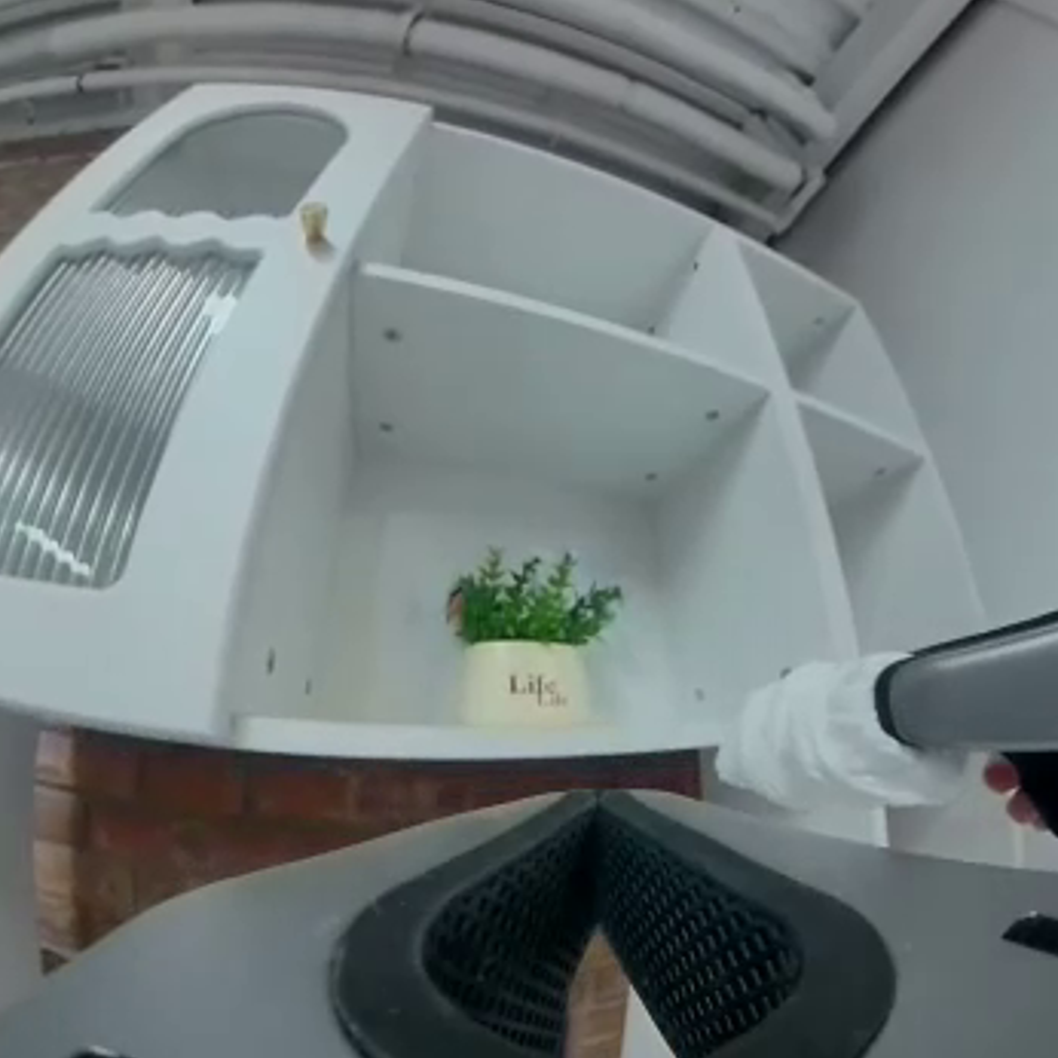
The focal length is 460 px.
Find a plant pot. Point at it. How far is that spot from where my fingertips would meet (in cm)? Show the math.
Where the fingertips would meet: at (617, 777), depth ~ 11.0 cm
Plant pot: at (515, 680), depth ~ 36.9 cm
Forward = object depth - fingertip depth = 36.9 - 11.0 = 25.9 cm
Right of the fingertips ~ -6.5 cm
Down from the fingertips ~ 4.2 cm
Distance = sqrt(forward**2 + right**2 + down**2) = sqrt(25.9**2 + (-6.5)**2 + 4.2**2) = 27.0 cm
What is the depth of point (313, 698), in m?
0.358
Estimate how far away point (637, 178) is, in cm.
102.0
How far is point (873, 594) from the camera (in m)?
0.601
